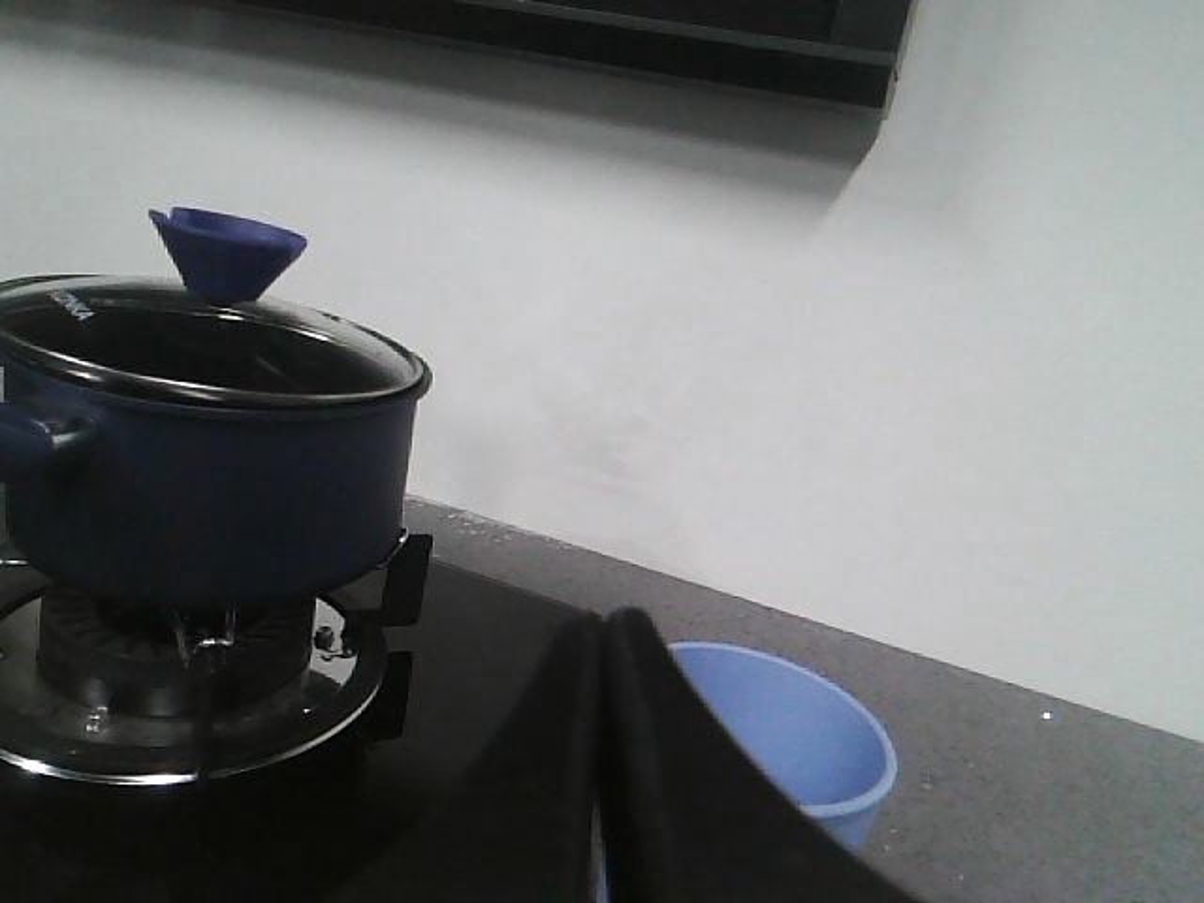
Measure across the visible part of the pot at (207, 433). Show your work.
Actual size ≈ 15.0 cm
Opposite edges: (215, 215), (215, 608)
Size in the image = 608 - 215 = 393 px
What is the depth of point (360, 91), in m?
0.621
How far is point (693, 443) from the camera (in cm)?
59.8
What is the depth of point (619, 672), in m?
0.094
